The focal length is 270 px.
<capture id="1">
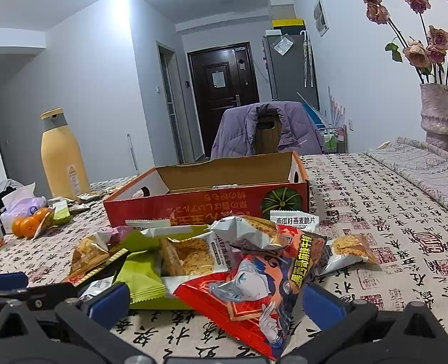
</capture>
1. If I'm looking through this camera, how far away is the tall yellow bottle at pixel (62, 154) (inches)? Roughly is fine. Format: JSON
{"result_in": 28}
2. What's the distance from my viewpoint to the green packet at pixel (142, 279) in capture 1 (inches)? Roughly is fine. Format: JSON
{"result_in": 9}
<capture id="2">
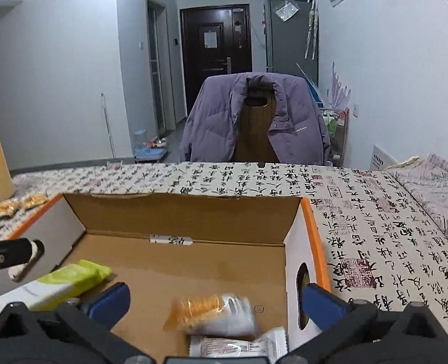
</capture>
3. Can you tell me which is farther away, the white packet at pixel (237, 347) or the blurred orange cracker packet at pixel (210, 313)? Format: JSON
{"result": "blurred orange cracker packet"}
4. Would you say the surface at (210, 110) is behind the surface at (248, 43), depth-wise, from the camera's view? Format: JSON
{"result": false}
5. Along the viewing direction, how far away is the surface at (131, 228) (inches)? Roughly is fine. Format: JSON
{"result_in": 13}
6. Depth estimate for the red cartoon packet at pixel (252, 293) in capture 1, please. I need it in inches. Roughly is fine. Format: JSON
{"result_in": 8}
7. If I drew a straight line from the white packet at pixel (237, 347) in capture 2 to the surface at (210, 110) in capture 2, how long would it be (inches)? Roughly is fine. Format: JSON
{"result_in": 39}
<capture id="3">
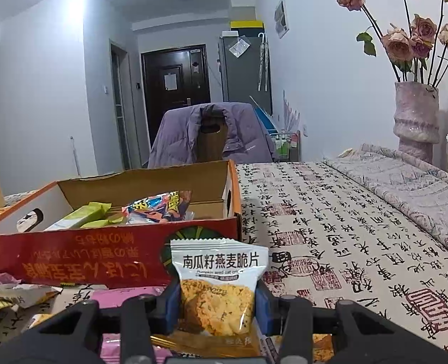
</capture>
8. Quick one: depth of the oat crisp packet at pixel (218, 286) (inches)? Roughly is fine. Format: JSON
{"result_in": 5}
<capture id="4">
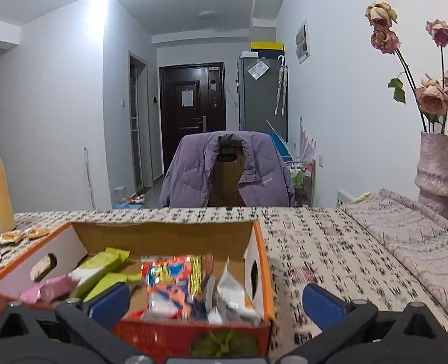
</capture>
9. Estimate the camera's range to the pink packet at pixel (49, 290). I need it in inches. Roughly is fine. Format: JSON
{"result_in": 10}
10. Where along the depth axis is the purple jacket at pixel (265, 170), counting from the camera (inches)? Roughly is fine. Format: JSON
{"result_in": 47}
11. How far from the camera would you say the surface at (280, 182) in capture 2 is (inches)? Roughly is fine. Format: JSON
{"result_in": 19}
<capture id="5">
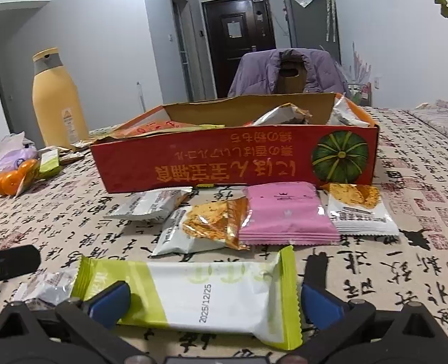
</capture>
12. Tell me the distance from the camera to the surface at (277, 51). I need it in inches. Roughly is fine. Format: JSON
{"result_in": 44}
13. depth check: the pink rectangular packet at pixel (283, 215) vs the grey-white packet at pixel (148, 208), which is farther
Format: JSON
{"result": "grey-white packet"}
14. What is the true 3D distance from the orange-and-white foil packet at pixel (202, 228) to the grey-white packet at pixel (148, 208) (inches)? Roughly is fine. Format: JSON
{"result_in": 3}
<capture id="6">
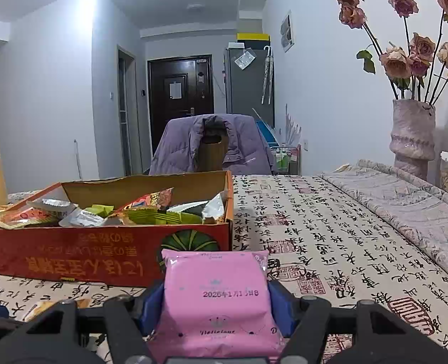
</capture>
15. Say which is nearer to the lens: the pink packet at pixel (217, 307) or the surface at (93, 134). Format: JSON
{"result": "pink packet at pixel (217, 307)"}
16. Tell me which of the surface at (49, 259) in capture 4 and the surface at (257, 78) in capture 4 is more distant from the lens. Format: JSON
{"result": "surface at (257, 78) in capture 4"}
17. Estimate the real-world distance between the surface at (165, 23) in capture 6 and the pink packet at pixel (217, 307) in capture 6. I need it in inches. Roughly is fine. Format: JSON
{"result_in": 193}
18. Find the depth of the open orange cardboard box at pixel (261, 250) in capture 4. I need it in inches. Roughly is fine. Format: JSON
{"result_in": 12}
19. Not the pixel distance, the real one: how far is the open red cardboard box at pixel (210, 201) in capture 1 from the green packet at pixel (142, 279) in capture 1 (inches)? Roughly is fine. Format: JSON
{"result_in": 7}
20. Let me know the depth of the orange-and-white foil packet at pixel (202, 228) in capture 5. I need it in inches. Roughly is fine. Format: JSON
{"result_in": 8}
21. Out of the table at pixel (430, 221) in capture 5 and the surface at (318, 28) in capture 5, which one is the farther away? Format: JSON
{"result": "surface at (318, 28) in capture 5"}
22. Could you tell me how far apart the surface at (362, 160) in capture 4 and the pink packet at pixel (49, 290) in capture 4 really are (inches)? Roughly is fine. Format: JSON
{"result_in": 52}
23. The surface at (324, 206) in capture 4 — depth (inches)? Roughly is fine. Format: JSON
{"result_in": 69}
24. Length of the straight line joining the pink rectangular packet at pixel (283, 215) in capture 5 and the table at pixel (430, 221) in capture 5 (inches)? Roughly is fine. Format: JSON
{"result_in": 6}
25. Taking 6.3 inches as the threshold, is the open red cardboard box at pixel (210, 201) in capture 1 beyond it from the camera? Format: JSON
{"result": true}
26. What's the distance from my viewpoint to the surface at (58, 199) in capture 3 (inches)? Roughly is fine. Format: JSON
{"result_in": 16}
